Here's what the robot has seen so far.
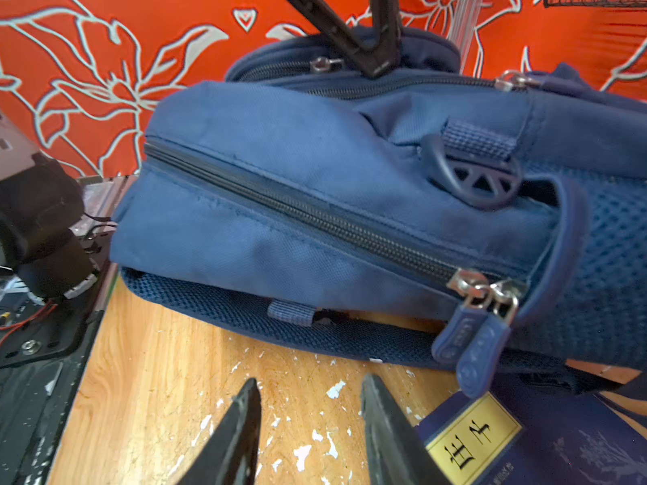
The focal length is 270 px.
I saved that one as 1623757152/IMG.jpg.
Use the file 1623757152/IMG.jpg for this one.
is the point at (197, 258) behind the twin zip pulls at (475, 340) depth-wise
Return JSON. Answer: {"estimate": true}
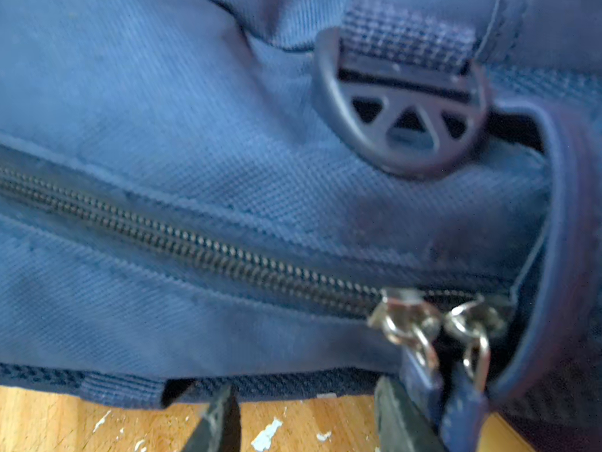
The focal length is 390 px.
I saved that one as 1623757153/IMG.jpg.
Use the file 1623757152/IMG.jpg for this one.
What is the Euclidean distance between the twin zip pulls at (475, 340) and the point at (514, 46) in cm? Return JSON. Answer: {"estimate_cm": 67.7}
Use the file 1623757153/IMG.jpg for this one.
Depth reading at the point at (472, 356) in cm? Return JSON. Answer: {"estimate_cm": 8.7}
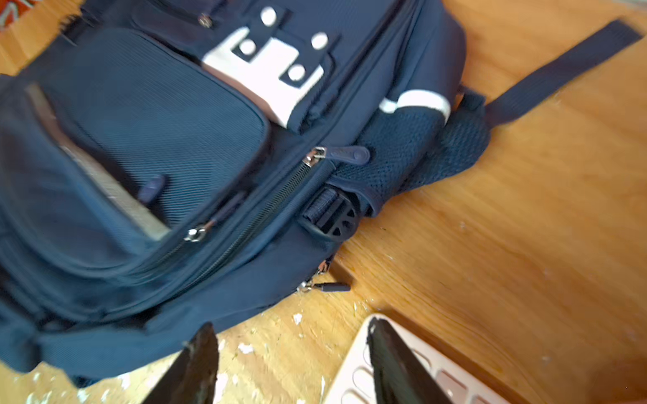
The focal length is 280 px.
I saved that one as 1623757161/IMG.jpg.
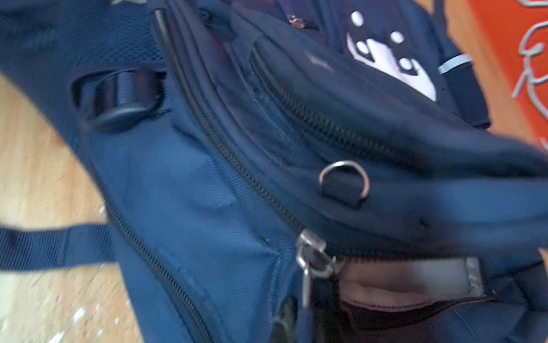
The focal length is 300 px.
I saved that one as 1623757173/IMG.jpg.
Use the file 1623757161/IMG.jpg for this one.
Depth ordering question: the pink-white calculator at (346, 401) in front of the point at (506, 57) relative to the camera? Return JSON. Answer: {"estimate": true}
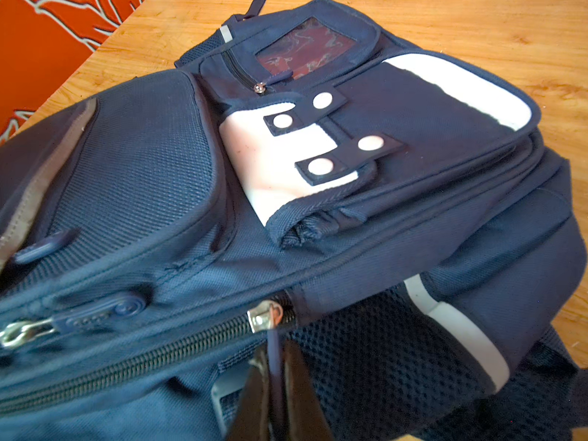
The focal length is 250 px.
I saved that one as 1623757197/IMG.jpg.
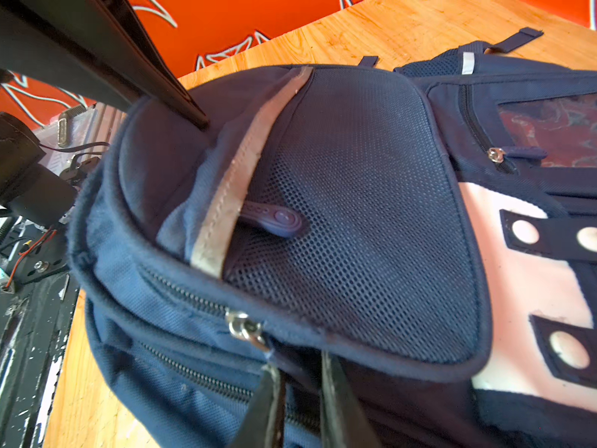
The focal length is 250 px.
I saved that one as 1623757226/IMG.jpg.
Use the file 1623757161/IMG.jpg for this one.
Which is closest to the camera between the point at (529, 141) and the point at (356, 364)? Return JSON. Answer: {"estimate": "point at (356, 364)"}
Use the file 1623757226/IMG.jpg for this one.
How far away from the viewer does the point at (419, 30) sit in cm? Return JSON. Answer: {"estimate_cm": 41.0}
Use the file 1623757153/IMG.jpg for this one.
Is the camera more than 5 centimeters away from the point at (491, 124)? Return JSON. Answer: {"estimate": true}
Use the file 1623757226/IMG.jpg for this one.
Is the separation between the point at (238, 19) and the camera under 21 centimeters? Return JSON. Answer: {"estimate": false}
